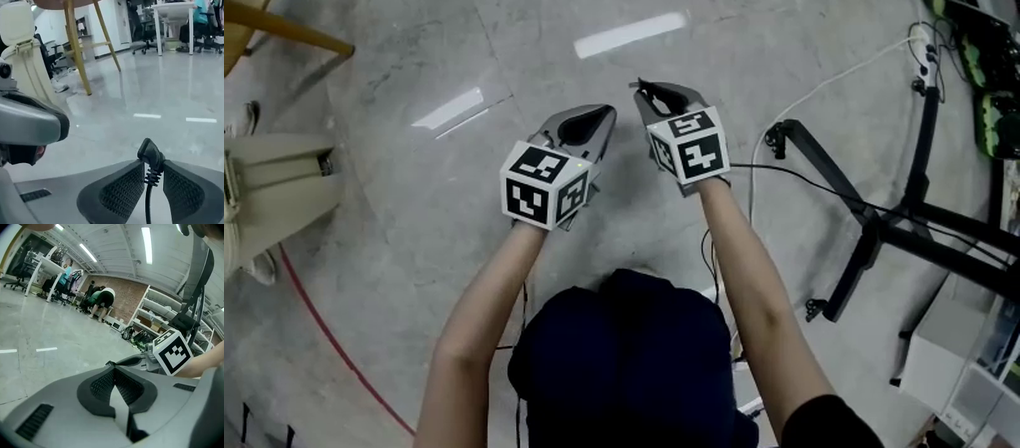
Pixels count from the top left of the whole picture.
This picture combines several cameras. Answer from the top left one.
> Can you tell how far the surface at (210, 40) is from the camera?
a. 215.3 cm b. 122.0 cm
b
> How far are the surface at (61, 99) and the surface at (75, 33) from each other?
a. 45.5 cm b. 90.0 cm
a
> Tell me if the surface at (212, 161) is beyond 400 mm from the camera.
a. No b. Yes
a
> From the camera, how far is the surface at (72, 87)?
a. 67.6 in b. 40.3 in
b
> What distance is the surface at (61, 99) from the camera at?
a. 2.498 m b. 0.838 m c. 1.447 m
b
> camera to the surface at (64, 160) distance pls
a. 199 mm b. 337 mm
b
